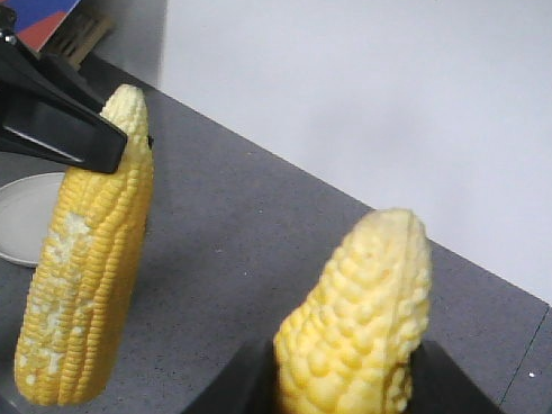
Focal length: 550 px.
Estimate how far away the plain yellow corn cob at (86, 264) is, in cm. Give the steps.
Physical size ≈ 17.7 cm
Edges: (53, 402), (130, 85)
Size in the image = sqrt((130 - 53)^2 + (402 - 85)^2) = 326 px
Distance from the camera = focal length * physical size / size in the image = 550 * 17.7 / 326 = 29.9 cm
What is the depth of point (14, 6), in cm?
85.2
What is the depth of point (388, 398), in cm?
9.0
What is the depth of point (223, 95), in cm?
101.9
